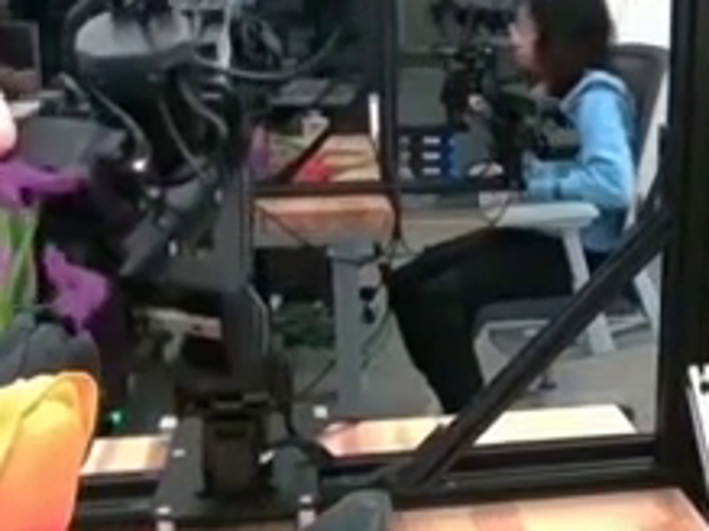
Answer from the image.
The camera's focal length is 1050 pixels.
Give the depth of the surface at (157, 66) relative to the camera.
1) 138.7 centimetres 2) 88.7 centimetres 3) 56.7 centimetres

3

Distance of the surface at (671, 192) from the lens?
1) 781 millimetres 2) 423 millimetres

1

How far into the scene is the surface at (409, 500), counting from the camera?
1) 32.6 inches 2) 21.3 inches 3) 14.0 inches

1

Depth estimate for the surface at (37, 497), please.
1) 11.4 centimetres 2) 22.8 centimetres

2

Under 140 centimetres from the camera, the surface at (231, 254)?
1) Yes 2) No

1

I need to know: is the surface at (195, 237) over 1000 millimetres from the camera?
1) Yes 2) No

2

